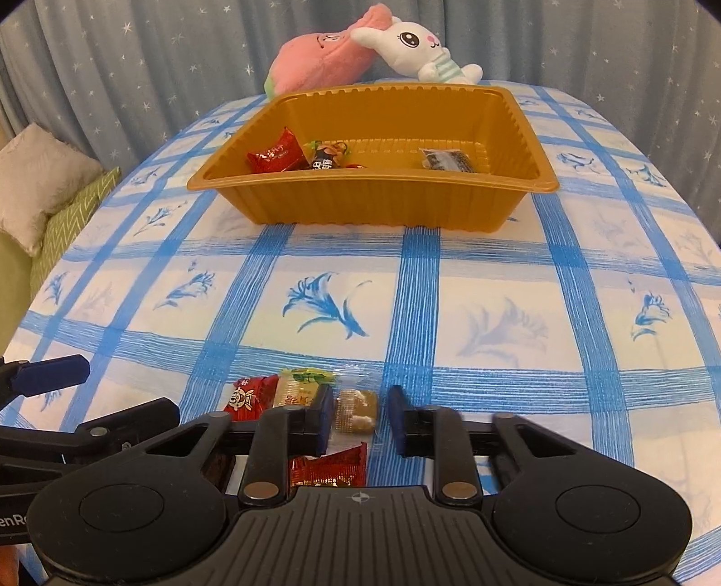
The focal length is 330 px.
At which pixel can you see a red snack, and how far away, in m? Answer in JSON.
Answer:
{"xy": [250, 399], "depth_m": 0.156}

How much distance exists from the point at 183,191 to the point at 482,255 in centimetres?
35.1

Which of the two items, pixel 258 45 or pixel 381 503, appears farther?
pixel 258 45

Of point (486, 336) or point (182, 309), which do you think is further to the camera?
point (182, 309)

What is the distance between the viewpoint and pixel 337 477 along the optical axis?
12.9 cm

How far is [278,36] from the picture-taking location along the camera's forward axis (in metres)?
0.593

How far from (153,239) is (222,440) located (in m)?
0.312

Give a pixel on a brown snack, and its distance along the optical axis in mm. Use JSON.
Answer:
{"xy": [356, 411], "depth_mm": 154}

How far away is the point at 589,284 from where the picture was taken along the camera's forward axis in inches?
7.89

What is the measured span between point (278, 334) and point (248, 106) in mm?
605

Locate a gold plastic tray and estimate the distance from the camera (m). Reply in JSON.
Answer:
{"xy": [375, 202], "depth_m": 0.237}

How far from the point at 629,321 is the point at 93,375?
397 mm

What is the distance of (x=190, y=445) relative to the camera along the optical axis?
7.3cm

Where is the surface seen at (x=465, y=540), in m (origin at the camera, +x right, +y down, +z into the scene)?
(0.017, 0.039, 0.041)

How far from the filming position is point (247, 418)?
0.490 ft

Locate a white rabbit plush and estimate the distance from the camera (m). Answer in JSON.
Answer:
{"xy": [420, 44], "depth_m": 0.373}

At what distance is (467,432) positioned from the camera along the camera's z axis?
81 mm

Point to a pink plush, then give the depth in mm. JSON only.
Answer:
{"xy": [316, 57], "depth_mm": 420}

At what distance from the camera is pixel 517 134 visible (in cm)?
23.8

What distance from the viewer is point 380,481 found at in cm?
14.1

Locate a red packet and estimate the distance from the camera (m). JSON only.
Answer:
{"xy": [275, 157], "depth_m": 0.294}

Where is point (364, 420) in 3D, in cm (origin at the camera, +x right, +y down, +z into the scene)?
(0.2, 6.0, 15.2)

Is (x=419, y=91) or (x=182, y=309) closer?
(x=182, y=309)
